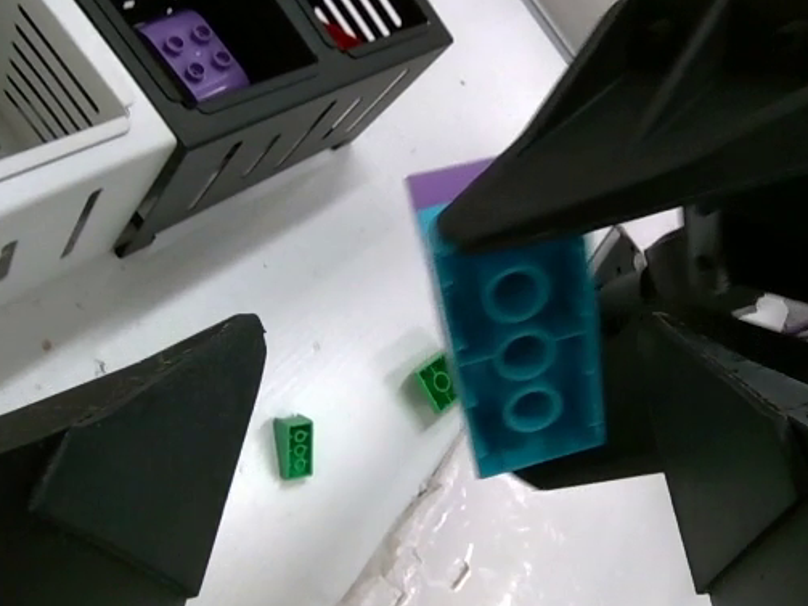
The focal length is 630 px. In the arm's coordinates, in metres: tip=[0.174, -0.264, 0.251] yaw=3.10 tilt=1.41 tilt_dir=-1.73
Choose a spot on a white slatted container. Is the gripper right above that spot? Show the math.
White slatted container: at (57, 153)
Where the gripper would land: (445, 326)
Error right in the picture ≈ -0.089 m
Error up in the picture ≈ 0.077 m
Picture right, in the arm's axes = (cos(yaw), sin(yaw)) = (cos(3.10), sin(3.10)) = (-0.999, 0.042)
Picture up, in the arm's axes = (-sin(yaw), cos(yaw)) = (-0.042, -0.999)
Move = error right × picture right + error up × picture up = -0.089 × (-0.999, 0.042) + 0.077 × (-0.042, -0.999) = (0.086, -0.081) m
Target = tip + move = (0.174, -0.264) + (0.086, -0.081) = (0.260, -0.345) m
Length of the move = √(0.086² + (-0.081)²) = 0.118 m
Lined up (within 0.02 m)? 0.118 ≥ 0.02, so no
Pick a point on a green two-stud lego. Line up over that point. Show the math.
Green two-stud lego: at (293, 433)
Where the gripper would land: (445, 326)
Error right in the picture ≈ 0.055 m (as if seen from straight overhead; perspective puts the point's pixel left of the landing spot)
Error up in the picture ≈ 0.022 m (as if seen from straight overhead; perspective puts the point's pixel below the landing spot)
Picture right, in the arm's axes = (cos(yaw), sin(yaw)) = (cos(3.10), sin(3.10)) = (-0.999, 0.042)
Picture up, in the arm's axes = (-sin(yaw), cos(yaw)) = (-0.042, -0.999)
Move = error right × picture right + error up × picture up = 0.055 × (-0.999, 0.042) + 0.022 × (-0.042, -0.999) = (-0.056, -0.020) m
Target = tip + move = (0.174, -0.264) + (-0.056, -0.020) = (0.118, -0.284) m
Length of the move = √((-0.056)² + (-0.020)²) = 0.059 m
Already lined up (within 0.02 m)? 0.059 ≥ 0.02, so no
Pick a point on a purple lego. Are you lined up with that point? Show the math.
Purple lego: at (193, 49)
Where the gripper would land: (445, 326)
Error right in the picture ≈ -0.054 m
Error up in the picture ≈ 0.184 m
Picture right, in the arm's axes = (cos(yaw), sin(yaw)) = (cos(3.10), sin(3.10)) = (-0.999, 0.042)
Picture up, in the arm's axes = (-sin(yaw), cos(yaw)) = (-0.042, -0.999)
Move = error right × picture right + error up × picture up = -0.054 × (-0.999, 0.042) + 0.184 × (-0.042, -0.999) = (0.046, -0.186) m
Target = tip + move = (0.174, -0.264) + (0.046, -0.186) = (0.220, -0.450) m
Length of the move = √(0.046² + (-0.186)²) = 0.192 m
Lined up (within 0.02 m)? 0.192 ≥ 0.02, so no
